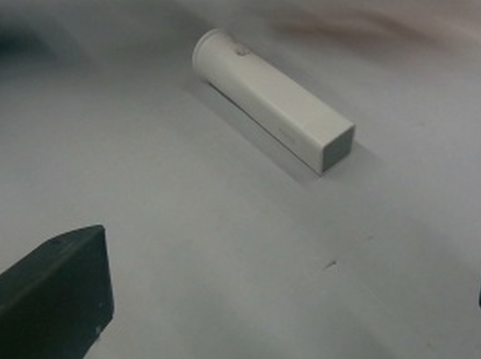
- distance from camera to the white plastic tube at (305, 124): 15.8 centimeters
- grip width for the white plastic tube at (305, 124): 2.3 centimeters
